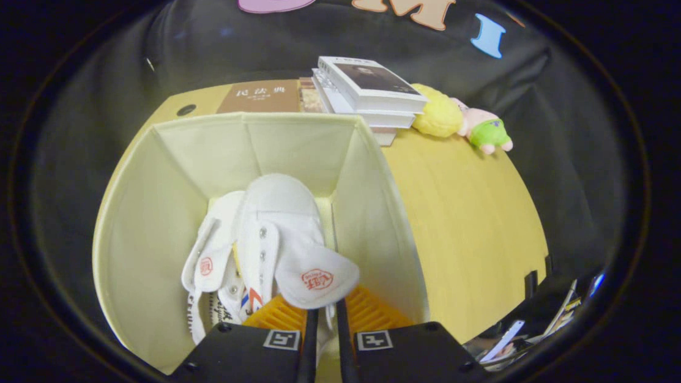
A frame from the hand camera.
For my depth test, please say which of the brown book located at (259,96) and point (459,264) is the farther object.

The brown book located at (259,96)

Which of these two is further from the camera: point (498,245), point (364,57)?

Point (364,57)

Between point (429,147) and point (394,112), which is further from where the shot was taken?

Point (429,147)

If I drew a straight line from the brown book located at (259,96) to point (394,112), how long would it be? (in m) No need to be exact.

0.29 meters

